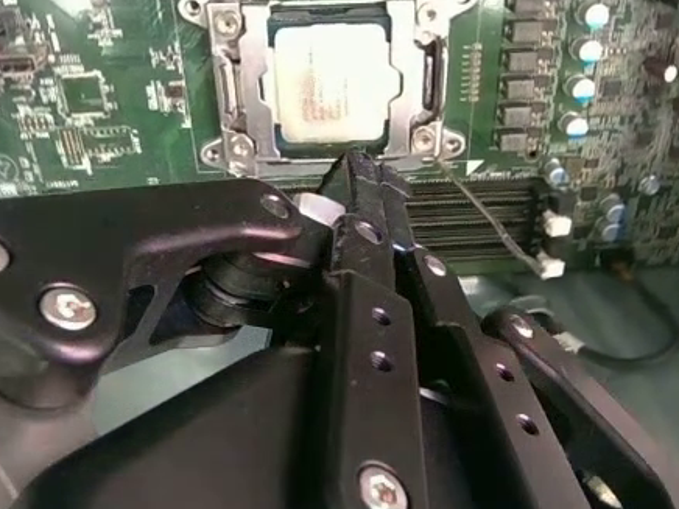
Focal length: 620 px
What's the depth to pixel (x=496, y=497)? Answer: about 7.6 cm
How far away does pixel (x=131, y=2) sit from the point where this was shot? Answer: about 20.6 cm
What is the distance between the camera and the flat-lying cpu cover near (x=430, y=64)? Answer: about 21.8 cm
Pixel (x=56, y=210) is it farther from camera than pixel (x=675, y=218)? Answer: nope
Judge whether pixel (x=418, y=150) lies more than 20 cm away from the camera. Answer: yep
Pixel (x=675, y=210) vs pixel (x=45, y=14), which is nearer the lens? Answer: pixel (x=45, y=14)
